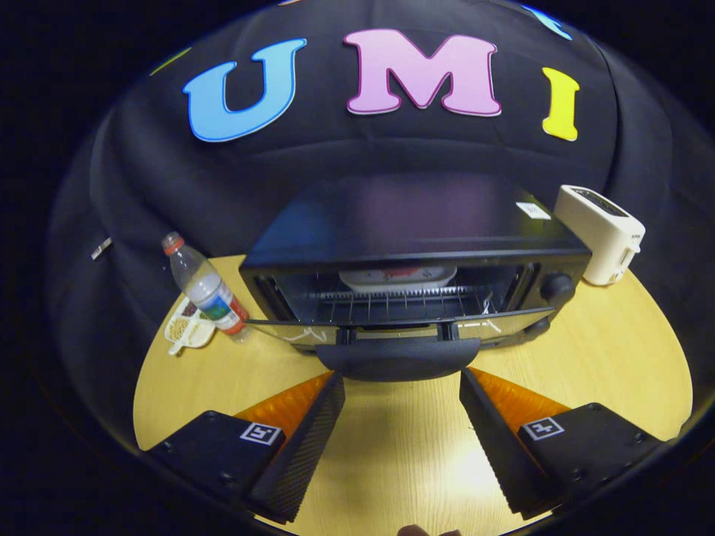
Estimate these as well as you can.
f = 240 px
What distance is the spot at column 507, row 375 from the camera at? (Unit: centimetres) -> ~19.0 cm
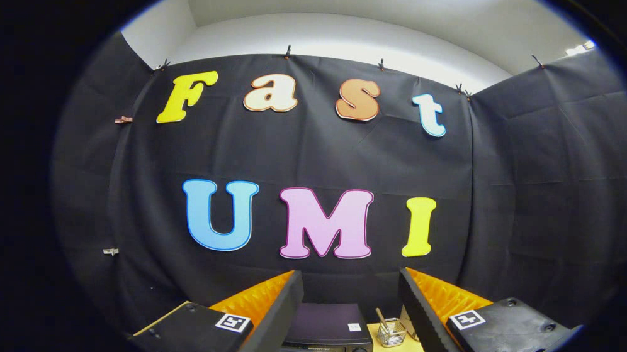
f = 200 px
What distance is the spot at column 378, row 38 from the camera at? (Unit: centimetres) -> ~114.0 cm
